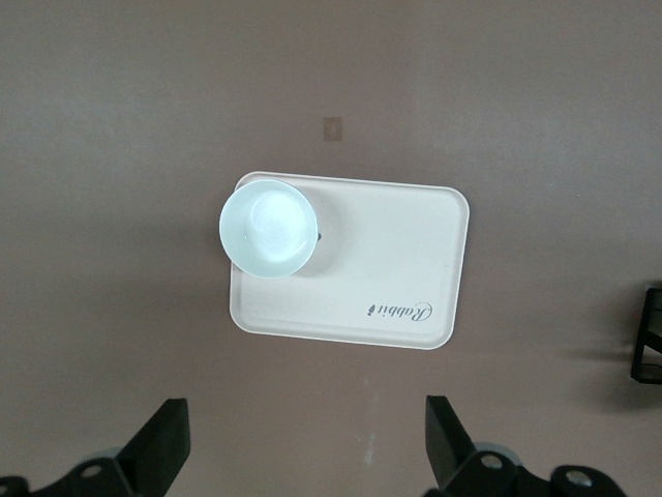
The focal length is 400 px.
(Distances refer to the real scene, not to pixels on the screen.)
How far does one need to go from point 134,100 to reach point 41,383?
0.438 meters

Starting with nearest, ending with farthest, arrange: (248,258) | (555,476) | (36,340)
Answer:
(555,476) < (248,258) < (36,340)

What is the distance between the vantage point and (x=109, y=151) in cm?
53.3

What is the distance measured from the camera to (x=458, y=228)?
526 millimetres

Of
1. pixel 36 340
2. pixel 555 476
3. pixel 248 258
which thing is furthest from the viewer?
pixel 36 340

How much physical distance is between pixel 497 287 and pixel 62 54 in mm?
648

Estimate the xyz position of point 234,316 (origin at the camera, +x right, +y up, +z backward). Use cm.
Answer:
(-14.0, -8.9, -56.1)

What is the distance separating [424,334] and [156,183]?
418 mm

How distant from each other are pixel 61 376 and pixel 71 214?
244mm

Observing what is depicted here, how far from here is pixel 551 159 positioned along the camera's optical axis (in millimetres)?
508

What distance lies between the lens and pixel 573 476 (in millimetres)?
96

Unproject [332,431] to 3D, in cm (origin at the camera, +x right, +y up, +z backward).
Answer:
(-0.2, -26.1, -58.5)

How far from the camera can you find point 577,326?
542 millimetres

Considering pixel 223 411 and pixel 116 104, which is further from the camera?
pixel 223 411

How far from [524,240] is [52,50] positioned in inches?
26.16

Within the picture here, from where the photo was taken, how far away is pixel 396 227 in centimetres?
53.0

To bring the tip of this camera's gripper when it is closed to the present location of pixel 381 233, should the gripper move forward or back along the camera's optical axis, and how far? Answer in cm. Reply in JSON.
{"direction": "forward", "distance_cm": 36.8}

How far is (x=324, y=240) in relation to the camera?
537 mm

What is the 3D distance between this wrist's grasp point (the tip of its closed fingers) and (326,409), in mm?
447

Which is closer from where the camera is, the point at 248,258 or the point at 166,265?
the point at 248,258

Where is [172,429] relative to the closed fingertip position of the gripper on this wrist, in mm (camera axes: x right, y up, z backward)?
(-45, 2, 29)

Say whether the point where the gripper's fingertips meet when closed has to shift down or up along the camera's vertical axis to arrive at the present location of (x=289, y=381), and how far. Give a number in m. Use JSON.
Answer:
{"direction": "down", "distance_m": 0.122}

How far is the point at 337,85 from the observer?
505 millimetres

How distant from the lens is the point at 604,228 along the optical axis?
1.703 feet

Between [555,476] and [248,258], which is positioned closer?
[555,476]

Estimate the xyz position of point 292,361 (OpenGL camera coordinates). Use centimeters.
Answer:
(-6.0, -15.5, -57.0)

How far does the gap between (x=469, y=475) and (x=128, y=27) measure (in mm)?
608
